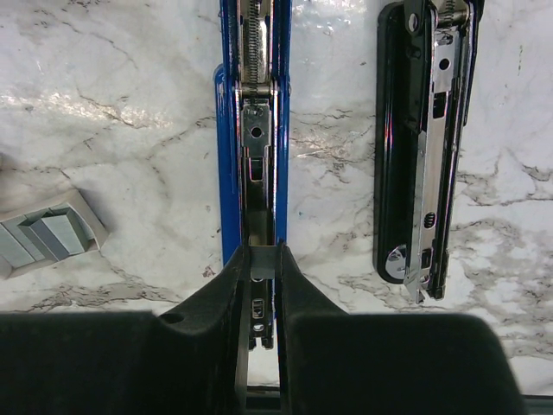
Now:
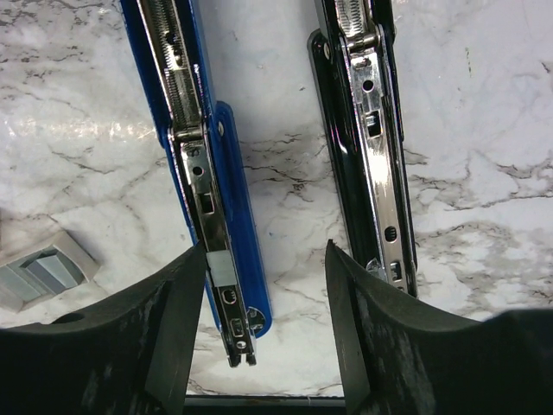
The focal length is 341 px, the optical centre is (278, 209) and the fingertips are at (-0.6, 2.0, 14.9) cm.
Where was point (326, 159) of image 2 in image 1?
[370, 140]
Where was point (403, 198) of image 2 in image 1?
[448, 184]
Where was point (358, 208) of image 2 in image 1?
[394, 193]
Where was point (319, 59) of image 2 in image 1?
[391, 33]
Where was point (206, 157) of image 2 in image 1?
[268, 119]
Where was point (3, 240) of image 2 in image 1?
[1, 194]
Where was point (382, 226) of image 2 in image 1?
[424, 212]
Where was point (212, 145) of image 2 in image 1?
[281, 106]
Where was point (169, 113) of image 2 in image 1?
[238, 64]
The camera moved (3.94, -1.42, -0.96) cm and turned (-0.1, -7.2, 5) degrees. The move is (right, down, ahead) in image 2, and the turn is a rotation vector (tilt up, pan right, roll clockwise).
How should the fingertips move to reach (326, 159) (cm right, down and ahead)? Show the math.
In image 1: (370, 140)
Lens distortion: small
Without the rotation = (370, 140) rotated by (0.1, 7.2, -5) degrees = (411, 126)
Parallax in x = 411 − 326 = 85 px
Pixels from centre = 411 − 278 = 133 px
Depth = (focal length × move right − pixels from centre × move ahead) ÷ parallax = (341 × 3.94 − 133 × (-0.96)) ÷ 85 = (1343.54 − (-127.68)) ÷ 85 = 1471.22 ÷ 85 = 17.3 cm
Right of the camera = (x − centre x) × depth ÷ focal length = (326 − 278) × 17.3 ÷ 341 = 2.4 cm
Down from the camera = (y − centre y) × depth ÷ focal length = (159 − 209) × 17.3 ÷ 341 = -2.5 cm
From the fingertips = (right, down, depth) − fingertips = (2.4, -2.5, 17.3) − (-0.6, 2.0, 14.9) = (3.0, -4.5, 2.4) cm
Between the fingers? no
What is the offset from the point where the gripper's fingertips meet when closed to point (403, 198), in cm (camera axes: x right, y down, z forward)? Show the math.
In image 1: (448, 184)
Lens distortion: small
Without the rotation = (448, 184) rotated by (0.1, 7.2, -5) degrees = (502, 164)
Parallax in x = 502 − 403 = 99 px
Pixels from centre = 502 − 278 = 224 px
Depth = (focal length × move right − pixels from centre × move ahead) ÷ parallax = (341 × 3.94 − 224 × (-0.96)) ÷ 99 = (1343.54 − (-215.04)) ÷ 99 = 1558.58 ÷ 99 = 15.7 cm
Right of the camera = (x − centre x) × depth ÷ focal length = (403 − 278) × 15.7 ÷ 341 = 5.8 cm
Down from the camera = (y − centre y) × depth ÷ focal length = (198 − 209) × 15.7 ÷ 341 = -0.5 cm
From the fingertips = (right, down, depth) − fingertips = (5.8, -0.5, 15.7) − (-0.6, 2.0, 14.9) = (6.4, -2.5, 0.8) cm
Between the fingers? no
